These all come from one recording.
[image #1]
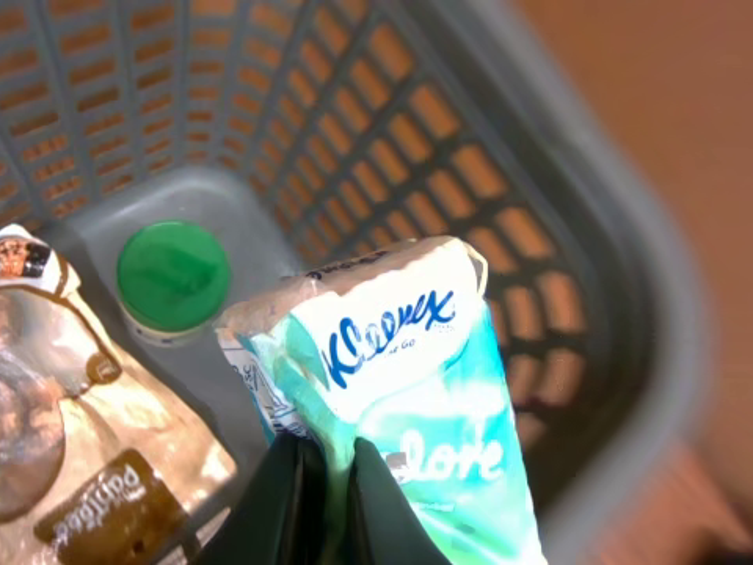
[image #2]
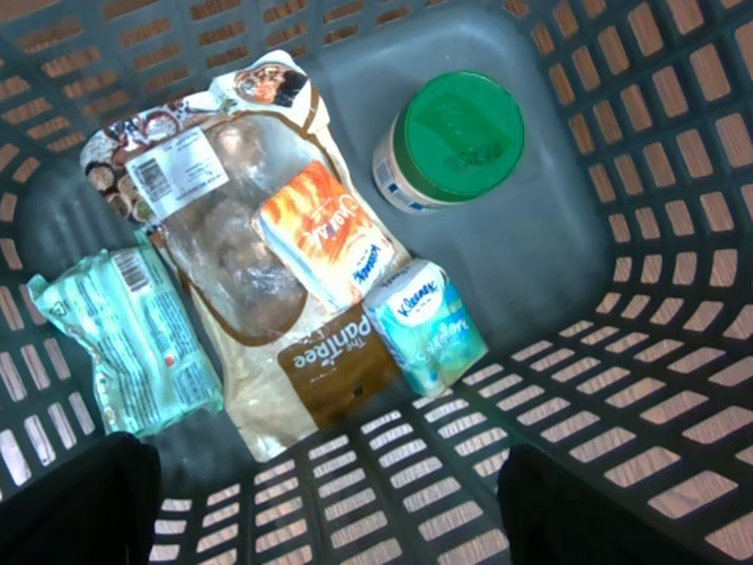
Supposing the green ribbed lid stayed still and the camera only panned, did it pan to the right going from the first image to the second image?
no
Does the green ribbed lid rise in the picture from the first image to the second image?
yes
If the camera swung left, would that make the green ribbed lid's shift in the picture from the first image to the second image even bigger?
yes
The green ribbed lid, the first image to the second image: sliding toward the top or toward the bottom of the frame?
toward the top
